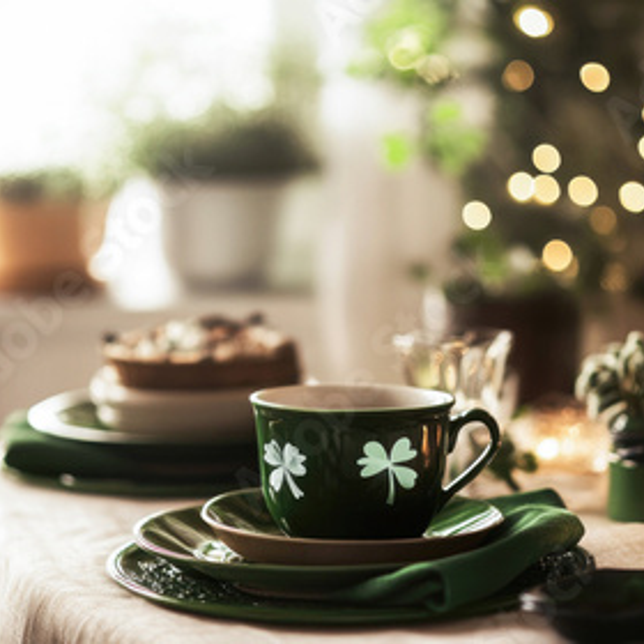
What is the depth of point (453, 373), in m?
1.128
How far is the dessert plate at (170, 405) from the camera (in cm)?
115.8
